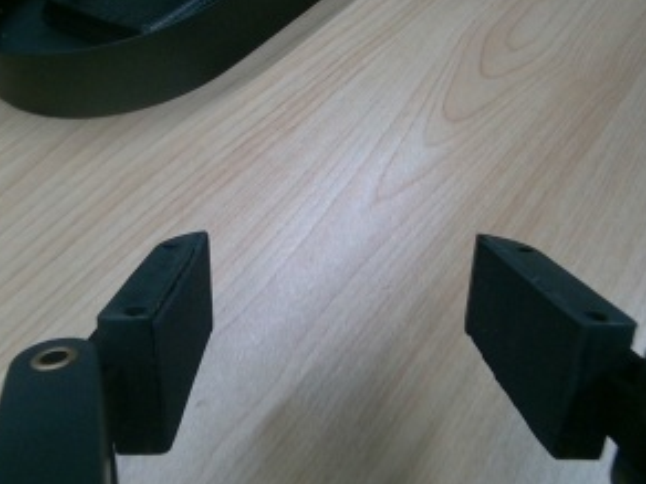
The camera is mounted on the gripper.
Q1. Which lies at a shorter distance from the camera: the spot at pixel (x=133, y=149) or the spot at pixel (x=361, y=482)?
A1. spot at pixel (x=361, y=482)

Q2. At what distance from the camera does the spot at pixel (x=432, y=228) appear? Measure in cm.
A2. 15.5

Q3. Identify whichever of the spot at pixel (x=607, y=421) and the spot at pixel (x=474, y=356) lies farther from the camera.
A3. spot at pixel (x=474, y=356)

